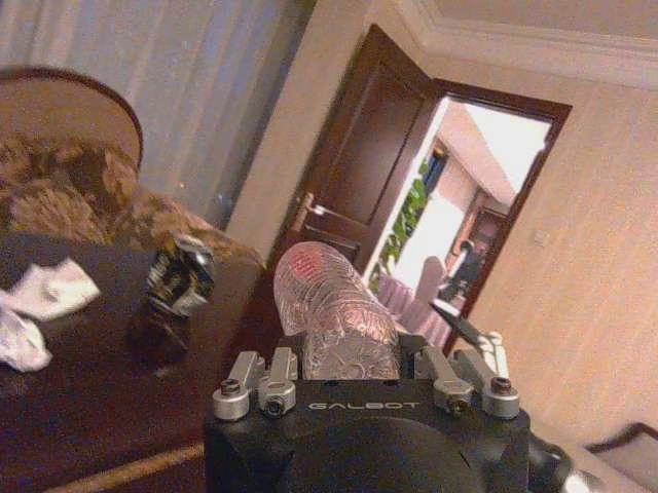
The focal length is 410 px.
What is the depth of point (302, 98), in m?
2.555
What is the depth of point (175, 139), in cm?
275.5
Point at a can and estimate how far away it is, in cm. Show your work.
Position in the image: (179, 282)
Endpoints: (170, 312), (195, 238)
Size in the image = sqrt((195 - 170)**2 + (312 - 238)**2) = 78 px
Physical size ~ 10.6 cm
Depth = focal length * physical size / size in the image = 410 * 10.6 / 78 = 55.7 cm
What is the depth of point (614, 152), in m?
2.237
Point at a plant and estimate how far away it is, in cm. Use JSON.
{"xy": [414, 204], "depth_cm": 342.5}
